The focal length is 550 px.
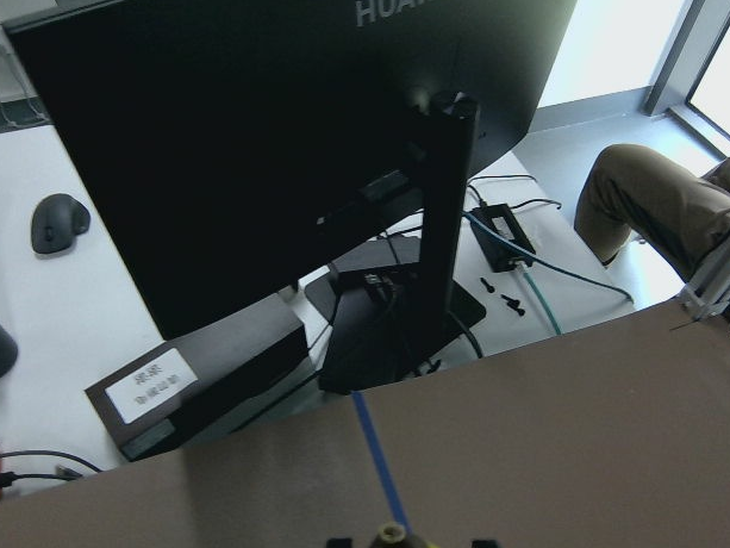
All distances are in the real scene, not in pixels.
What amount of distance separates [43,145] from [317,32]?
0.731 meters

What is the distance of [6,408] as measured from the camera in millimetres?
623

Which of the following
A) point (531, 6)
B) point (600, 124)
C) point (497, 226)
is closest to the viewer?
point (531, 6)

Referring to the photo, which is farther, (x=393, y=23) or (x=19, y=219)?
(x=19, y=219)

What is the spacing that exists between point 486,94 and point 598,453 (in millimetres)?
368

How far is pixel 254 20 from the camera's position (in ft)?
1.138

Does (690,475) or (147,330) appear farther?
(147,330)

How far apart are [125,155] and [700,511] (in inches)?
20.92

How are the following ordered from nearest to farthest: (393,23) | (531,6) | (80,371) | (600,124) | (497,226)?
(393,23) → (531,6) → (80,371) → (497,226) → (600,124)

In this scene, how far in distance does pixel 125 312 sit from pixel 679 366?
644 mm

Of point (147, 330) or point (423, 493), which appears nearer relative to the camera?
point (423, 493)

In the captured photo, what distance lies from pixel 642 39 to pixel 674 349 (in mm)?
1860

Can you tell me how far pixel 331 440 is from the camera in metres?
0.499

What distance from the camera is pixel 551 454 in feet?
1.617

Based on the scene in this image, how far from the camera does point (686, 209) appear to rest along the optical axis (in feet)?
3.563

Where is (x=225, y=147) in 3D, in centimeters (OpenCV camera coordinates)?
(-10.2, -9.3, 40.3)

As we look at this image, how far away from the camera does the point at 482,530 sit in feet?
1.486

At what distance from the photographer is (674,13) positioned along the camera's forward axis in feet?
6.409

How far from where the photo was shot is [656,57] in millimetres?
2094

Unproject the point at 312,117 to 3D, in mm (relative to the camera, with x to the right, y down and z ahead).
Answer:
(-42, -124, 435)

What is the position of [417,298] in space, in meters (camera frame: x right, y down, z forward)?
(0.059, 0.028, 0.621)

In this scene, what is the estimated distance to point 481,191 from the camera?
0.863 m

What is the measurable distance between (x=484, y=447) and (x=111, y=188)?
373 mm
